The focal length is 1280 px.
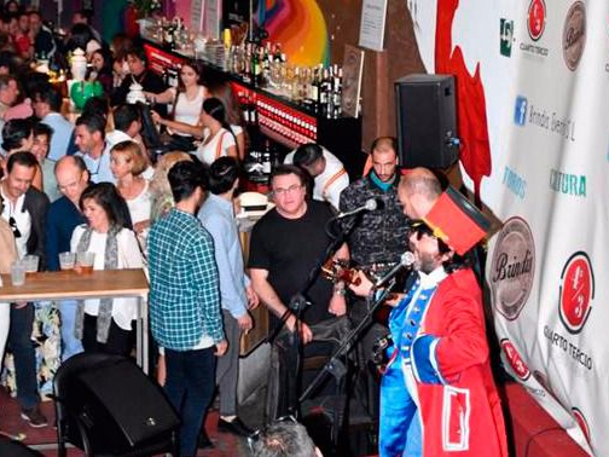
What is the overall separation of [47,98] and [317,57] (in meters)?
2.50

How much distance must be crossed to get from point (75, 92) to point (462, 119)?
4.33m

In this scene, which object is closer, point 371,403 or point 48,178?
point 371,403

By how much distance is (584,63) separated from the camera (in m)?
5.03

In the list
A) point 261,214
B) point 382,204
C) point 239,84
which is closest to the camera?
point 382,204

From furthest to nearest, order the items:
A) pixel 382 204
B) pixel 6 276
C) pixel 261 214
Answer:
1. pixel 261 214
2. pixel 6 276
3. pixel 382 204

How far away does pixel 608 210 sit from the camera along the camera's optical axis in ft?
15.9

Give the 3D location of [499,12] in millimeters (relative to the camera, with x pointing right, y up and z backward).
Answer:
(931, 1029, -6137)

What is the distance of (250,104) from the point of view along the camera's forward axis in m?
10.3

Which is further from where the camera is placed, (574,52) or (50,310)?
(50,310)

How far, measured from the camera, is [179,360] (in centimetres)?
557

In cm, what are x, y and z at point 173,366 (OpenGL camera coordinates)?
(-57, -61, -560)

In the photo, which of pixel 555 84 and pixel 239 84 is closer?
pixel 555 84

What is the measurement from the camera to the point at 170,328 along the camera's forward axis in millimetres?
5451

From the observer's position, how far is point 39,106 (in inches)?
324

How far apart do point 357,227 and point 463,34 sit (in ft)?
4.17

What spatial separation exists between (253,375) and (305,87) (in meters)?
3.74

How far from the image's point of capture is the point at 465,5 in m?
6.71

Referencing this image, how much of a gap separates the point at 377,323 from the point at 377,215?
1.85 feet

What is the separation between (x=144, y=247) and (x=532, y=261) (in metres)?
2.02

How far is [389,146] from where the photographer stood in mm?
6283

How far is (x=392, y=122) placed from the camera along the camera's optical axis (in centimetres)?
838

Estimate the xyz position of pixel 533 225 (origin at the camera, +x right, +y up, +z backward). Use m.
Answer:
(1.00, 0.01, -5.61)
